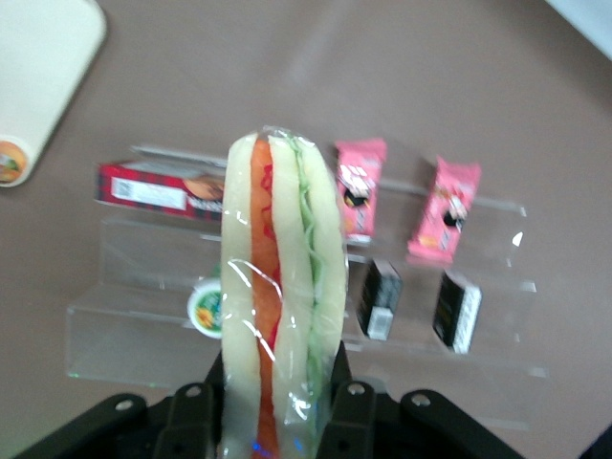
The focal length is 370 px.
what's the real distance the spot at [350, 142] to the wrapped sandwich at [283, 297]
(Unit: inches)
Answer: Around 15.2 inches.
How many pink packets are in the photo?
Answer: Two
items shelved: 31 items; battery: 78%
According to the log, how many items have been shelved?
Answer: 31 items
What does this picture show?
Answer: A black gripper holds a sandwich in clear plastic wrap above a clear tiered stand with small packaged items on it.
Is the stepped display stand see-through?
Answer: Yes, it is
